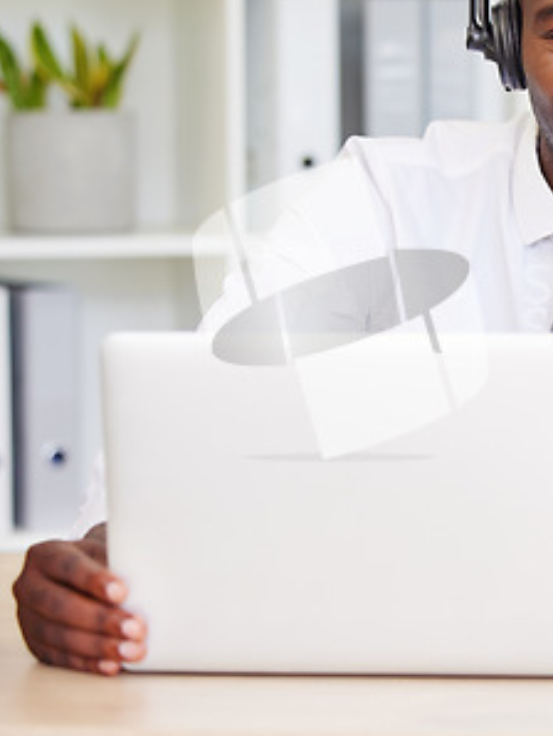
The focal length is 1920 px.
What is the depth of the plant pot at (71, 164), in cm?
293.8
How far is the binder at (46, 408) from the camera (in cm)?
294.3
